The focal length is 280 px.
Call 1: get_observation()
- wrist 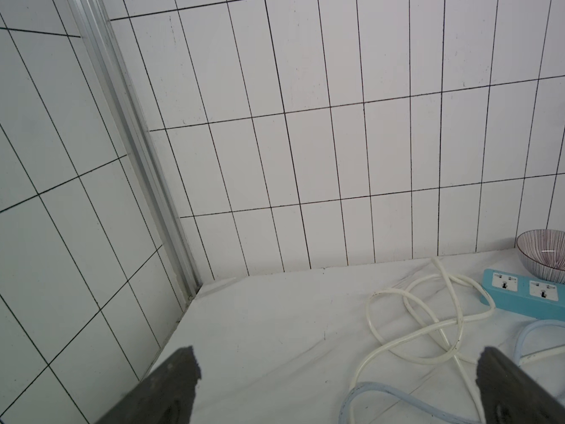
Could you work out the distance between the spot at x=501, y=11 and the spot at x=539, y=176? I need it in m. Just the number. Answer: 0.270
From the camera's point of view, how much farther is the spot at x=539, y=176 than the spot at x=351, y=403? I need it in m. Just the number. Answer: 0.104
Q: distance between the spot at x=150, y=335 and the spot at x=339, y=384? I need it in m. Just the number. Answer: 0.337
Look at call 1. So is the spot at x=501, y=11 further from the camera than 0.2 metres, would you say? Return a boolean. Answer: True
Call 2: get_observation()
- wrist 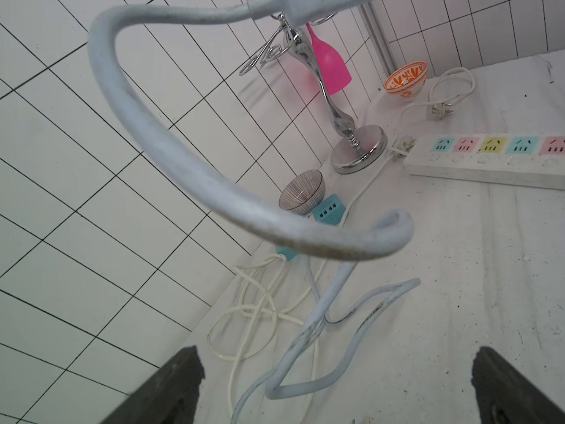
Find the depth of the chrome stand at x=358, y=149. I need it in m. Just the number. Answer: 0.633
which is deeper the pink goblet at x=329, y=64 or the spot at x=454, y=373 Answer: pink goblet at x=329, y=64
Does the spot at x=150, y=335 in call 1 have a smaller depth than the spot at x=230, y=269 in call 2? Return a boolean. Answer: True
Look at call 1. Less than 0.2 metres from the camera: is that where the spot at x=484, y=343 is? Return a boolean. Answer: False
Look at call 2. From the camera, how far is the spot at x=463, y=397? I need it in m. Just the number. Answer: 0.258
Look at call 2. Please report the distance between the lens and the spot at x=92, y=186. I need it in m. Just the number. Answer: 0.527
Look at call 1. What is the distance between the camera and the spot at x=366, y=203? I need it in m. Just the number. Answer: 0.509
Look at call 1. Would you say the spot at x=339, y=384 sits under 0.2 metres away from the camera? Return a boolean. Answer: False
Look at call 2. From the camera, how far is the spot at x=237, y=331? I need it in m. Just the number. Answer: 0.519
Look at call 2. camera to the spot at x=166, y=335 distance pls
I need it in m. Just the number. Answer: 0.621
